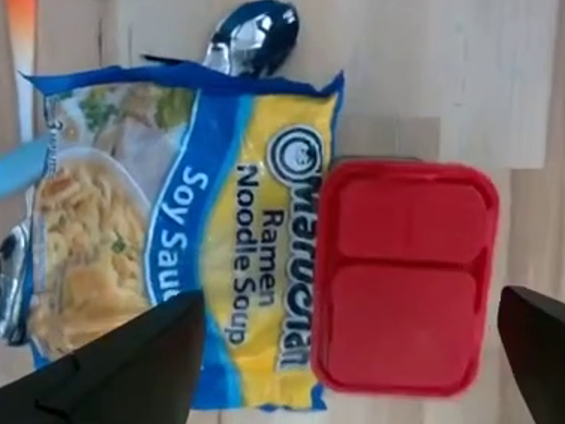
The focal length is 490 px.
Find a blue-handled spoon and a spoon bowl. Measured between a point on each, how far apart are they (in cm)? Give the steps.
Blue-handled spoon: pixel (8, 250), depth: about 20.0 cm
Spoon bowl: pixel (254, 33), depth: about 19.2 cm
Difference across the image: about 13.4 cm
Depth difference = 20.0 - 19.2 = 0.8 cm
Distance = sqrt(difference across the image^2 + depth difference^2) = sqrt(13.4^2 + 0.8^2) = 13.4 cm
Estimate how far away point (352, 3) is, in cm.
19.4
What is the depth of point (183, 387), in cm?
9.3
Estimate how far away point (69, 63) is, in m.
0.202
